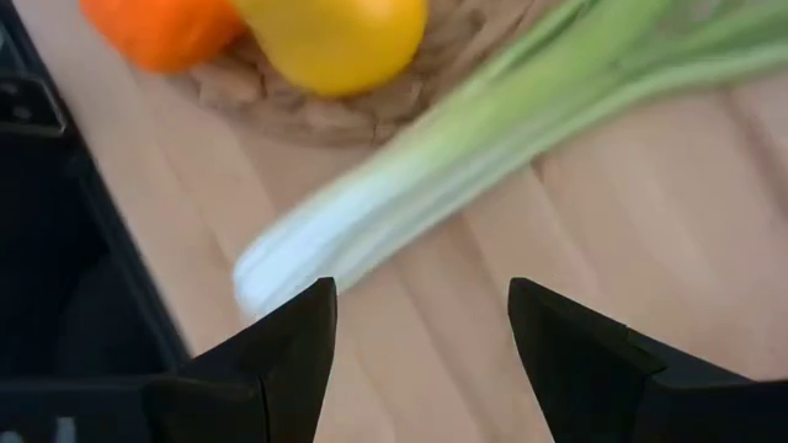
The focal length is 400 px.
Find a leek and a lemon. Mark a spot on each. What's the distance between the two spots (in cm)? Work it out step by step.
Leek: pixel (611, 53), depth ≈ 16.4 cm
Lemon: pixel (337, 43), depth ≈ 16.4 cm
Gap in the image plane ≈ 11.3 cm
Depth gap = 16.4 - 16.4 = 0.0 cm
Straight-line distance = √(gap in the image plane² + depth gap²) = √(11.3² + 0.0²) = 11.3 cm
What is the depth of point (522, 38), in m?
0.182
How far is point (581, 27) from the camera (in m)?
0.157
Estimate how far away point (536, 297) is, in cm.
9.2
